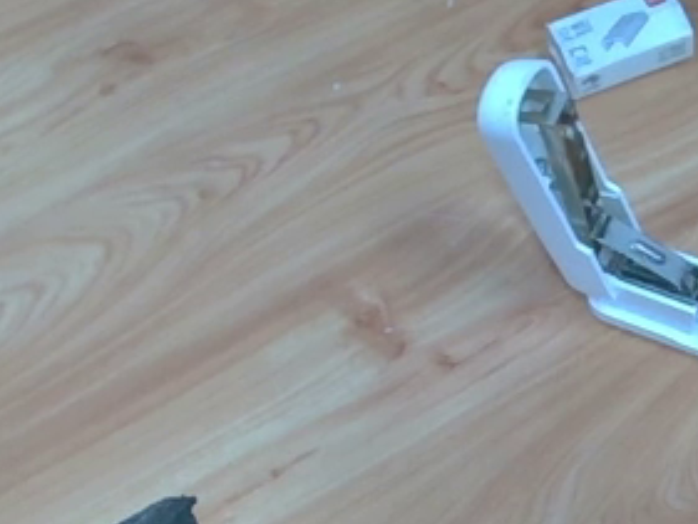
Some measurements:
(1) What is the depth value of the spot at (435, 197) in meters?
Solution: 0.446
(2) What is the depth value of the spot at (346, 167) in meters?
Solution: 0.461
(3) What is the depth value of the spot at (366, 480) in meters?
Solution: 0.394
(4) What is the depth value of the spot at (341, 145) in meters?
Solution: 0.466
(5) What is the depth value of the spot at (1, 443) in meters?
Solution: 0.432
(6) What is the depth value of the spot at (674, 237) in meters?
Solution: 0.416
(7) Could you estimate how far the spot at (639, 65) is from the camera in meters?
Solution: 0.447
